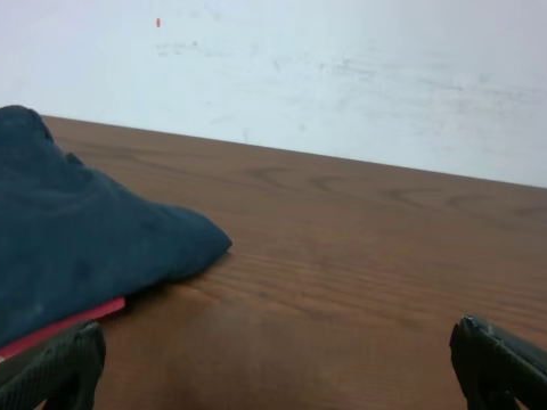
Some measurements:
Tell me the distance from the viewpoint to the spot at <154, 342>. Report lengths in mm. 277 millimeters.
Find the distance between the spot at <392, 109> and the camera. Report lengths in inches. 22.2 inches.
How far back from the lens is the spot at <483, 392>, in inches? 3.2 inches.
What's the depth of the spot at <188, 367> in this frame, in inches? 10.4 inches.
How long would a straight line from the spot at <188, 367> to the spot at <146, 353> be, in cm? 3.3 centimeters.
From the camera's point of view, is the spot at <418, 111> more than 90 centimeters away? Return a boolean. False
